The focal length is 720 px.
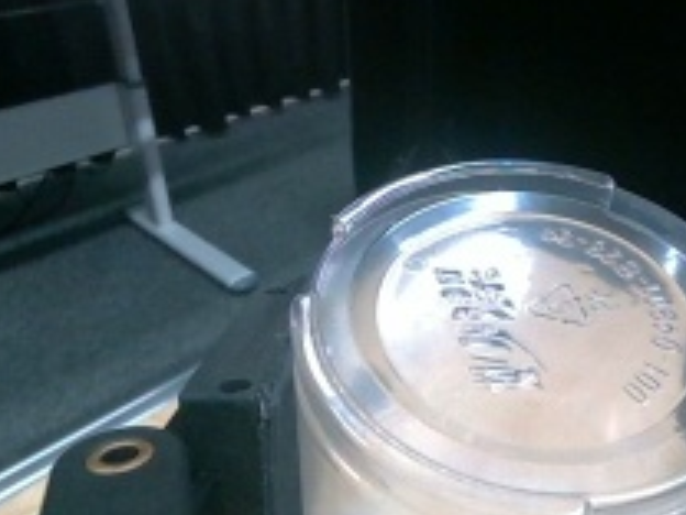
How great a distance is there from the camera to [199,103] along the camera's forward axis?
7.674 ft

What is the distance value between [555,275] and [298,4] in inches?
98.73

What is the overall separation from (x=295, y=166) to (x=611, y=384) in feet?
7.02

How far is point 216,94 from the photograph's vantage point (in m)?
2.37

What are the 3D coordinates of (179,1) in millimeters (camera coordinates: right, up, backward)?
(-454, 728, -2171)

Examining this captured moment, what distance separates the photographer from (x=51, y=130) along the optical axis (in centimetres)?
162.2

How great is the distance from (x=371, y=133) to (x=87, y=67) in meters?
0.81

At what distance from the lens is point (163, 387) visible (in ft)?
4.50

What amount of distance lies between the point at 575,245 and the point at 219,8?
233.3 cm

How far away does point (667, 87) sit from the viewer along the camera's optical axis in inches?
39.32

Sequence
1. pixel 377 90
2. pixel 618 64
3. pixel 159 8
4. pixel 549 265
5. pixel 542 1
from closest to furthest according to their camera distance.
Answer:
pixel 549 265 → pixel 618 64 → pixel 542 1 → pixel 377 90 → pixel 159 8

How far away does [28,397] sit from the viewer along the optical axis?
136.7cm

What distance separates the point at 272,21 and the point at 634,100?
1.59 metres

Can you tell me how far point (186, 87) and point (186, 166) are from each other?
26.1 cm

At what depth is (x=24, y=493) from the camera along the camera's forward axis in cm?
44.0

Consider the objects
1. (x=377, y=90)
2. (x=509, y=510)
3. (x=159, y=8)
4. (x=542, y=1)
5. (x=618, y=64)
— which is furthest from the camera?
(x=159, y=8)

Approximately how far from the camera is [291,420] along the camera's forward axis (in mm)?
80

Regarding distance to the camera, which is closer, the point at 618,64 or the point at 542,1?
the point at 618,64

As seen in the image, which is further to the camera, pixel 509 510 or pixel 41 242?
pixel 41 242

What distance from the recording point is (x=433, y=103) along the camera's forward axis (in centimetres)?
148.5

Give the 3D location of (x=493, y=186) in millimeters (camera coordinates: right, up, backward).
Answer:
(20, 9, -95)

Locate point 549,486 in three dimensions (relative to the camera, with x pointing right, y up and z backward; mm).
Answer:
(19, -22, -64)

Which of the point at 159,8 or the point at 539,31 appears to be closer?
the point at 539,31
